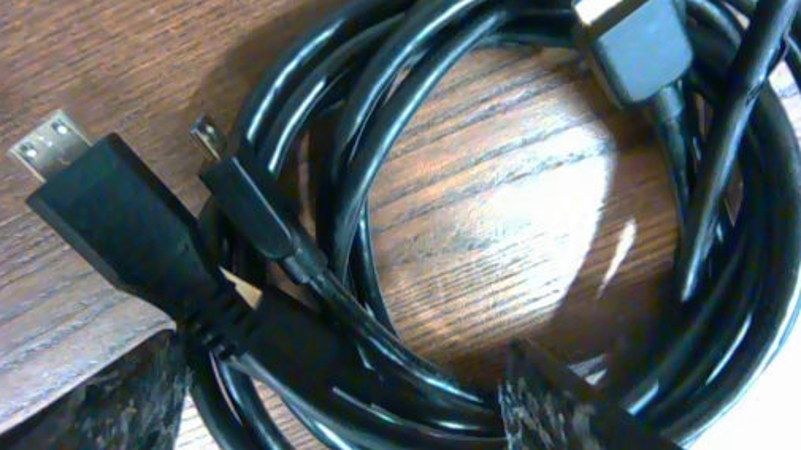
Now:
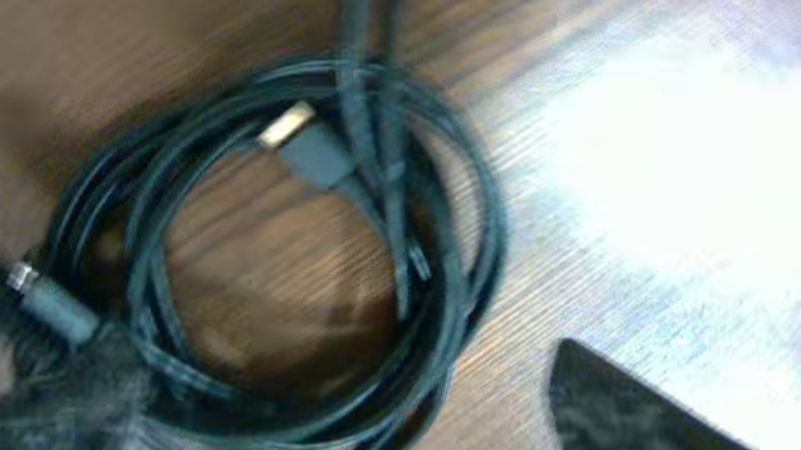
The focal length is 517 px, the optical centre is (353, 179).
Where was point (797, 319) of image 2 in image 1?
out of view
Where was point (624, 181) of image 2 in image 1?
out of view
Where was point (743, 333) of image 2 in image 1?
out of view
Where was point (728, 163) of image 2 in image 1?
out of view
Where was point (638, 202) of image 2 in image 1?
out of view
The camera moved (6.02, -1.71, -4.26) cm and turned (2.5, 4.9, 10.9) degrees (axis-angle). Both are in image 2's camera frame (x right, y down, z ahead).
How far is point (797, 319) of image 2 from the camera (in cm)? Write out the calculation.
Same point in image 1: out of view, so can't triangulate
Depth ≈ 21.4 cm
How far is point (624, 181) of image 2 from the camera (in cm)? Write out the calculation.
Same point in image 1: out of view, so can't triangulate
Depth ≈ 19.0 cm
